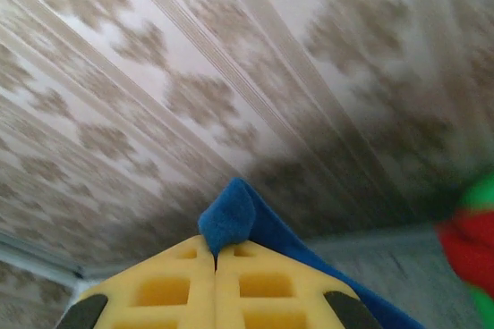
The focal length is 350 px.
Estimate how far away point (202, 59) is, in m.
0.278
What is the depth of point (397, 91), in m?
0.272
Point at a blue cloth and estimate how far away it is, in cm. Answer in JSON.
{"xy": [238, 217], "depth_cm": 8.9}
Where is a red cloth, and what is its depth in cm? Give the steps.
Pixel: (467, 236)
Endpoints: (465, 211), (465, 281)
Size in the image = 281 - 211 = 70 px
Actual size: about 5.8 cm
Depth = focal length * actual size / size in the image = 350 * 5.8 / 70 = 29.0 cm
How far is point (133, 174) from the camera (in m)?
0.444
